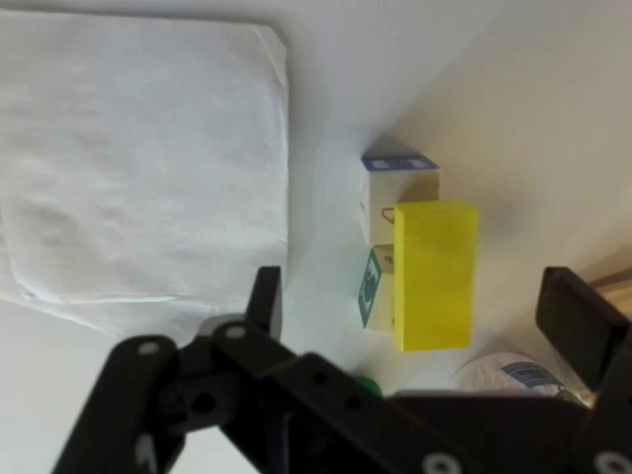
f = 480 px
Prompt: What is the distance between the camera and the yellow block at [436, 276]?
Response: 17.8 centimetres

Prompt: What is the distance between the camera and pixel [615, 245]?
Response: 23.5 centimetres

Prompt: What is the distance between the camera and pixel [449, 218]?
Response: 17.1 centimetres

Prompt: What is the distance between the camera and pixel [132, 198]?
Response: 21.4 centimetres

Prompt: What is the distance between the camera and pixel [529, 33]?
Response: 20.0 centimetres

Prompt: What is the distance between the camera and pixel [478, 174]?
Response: 21.9 centimetres

